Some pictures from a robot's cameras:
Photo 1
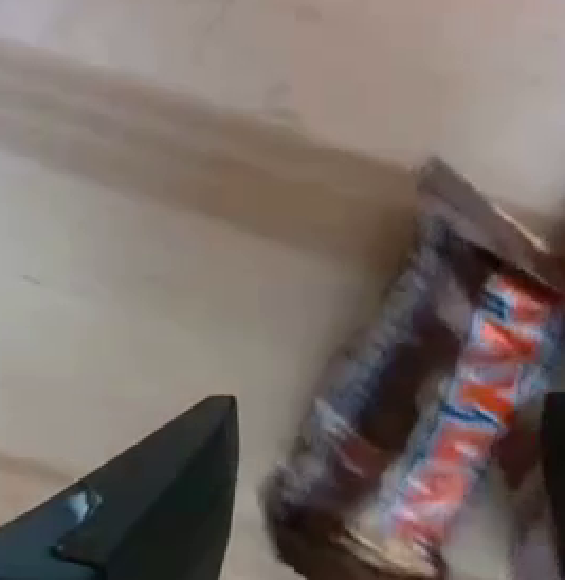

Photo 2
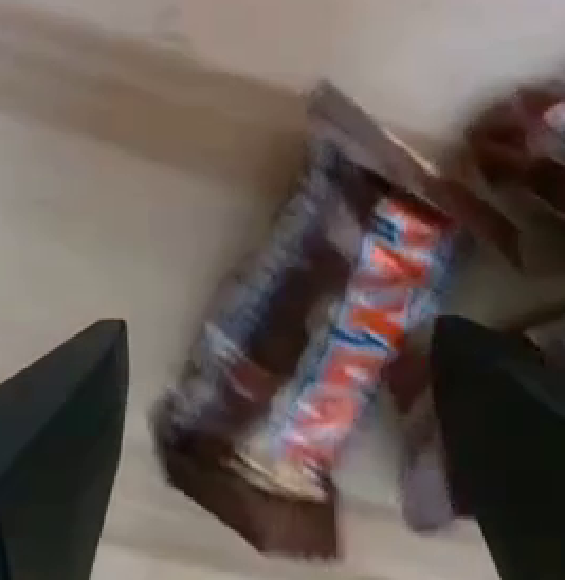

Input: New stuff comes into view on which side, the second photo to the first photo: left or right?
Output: Left
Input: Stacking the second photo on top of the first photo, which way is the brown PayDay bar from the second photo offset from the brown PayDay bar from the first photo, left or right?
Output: Left
